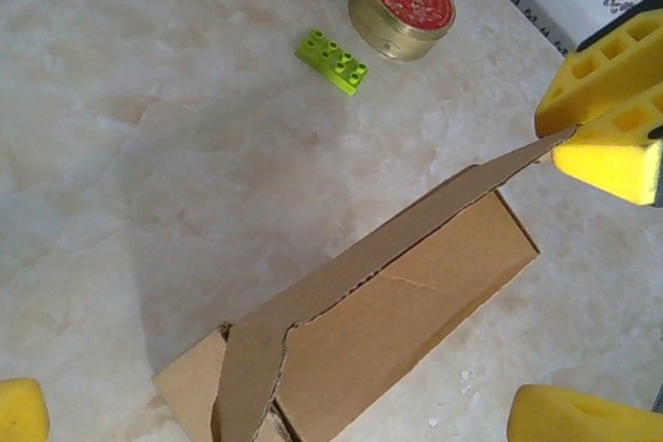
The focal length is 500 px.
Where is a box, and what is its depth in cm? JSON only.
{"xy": [272, 367], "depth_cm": 14.1}
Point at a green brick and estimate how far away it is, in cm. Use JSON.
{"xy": [320, 51], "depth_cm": 43.2}
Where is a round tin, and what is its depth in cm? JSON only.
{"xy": [400, 4], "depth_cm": 45.3}
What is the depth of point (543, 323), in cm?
41.0
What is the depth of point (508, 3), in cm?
59.6
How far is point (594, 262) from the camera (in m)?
0.463
